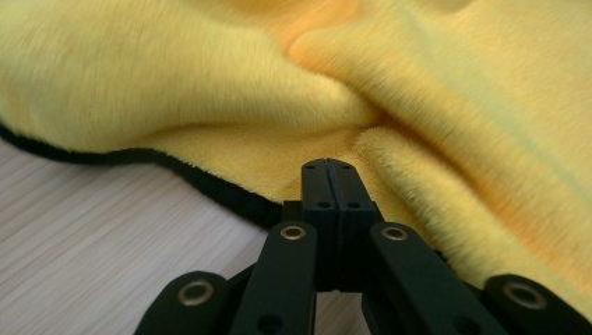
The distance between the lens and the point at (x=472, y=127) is 115 mm.
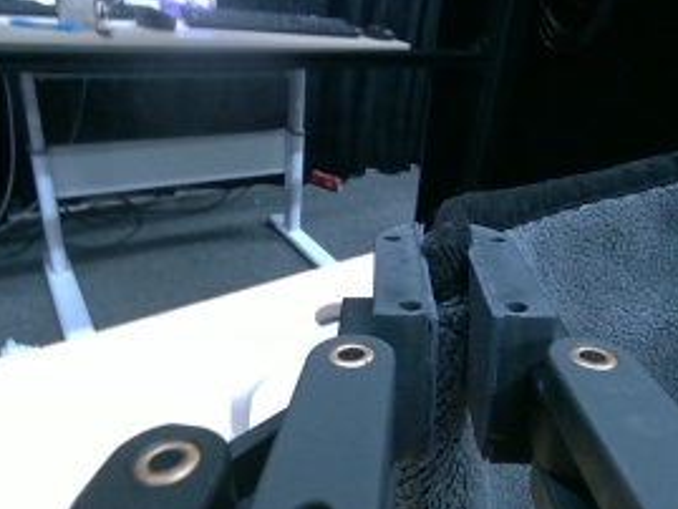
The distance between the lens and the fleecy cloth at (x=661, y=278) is 160 mm.
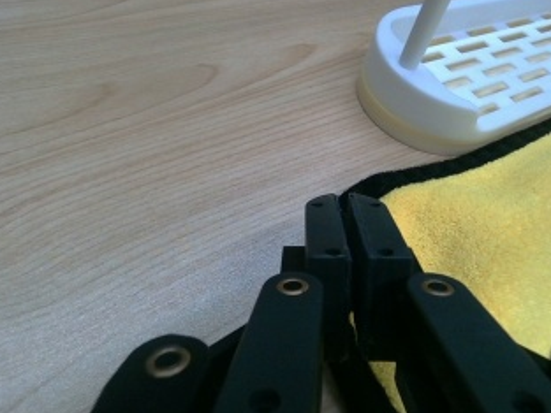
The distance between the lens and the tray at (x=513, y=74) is 169 mm.
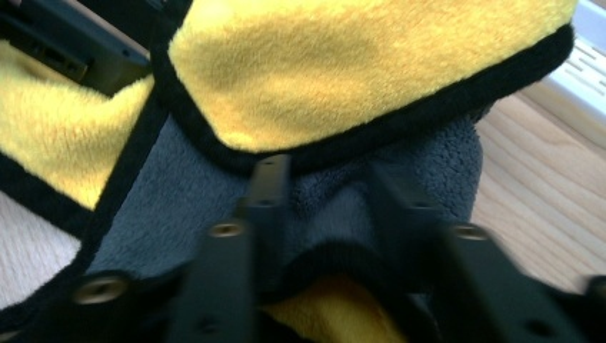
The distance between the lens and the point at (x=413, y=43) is 100 mm.
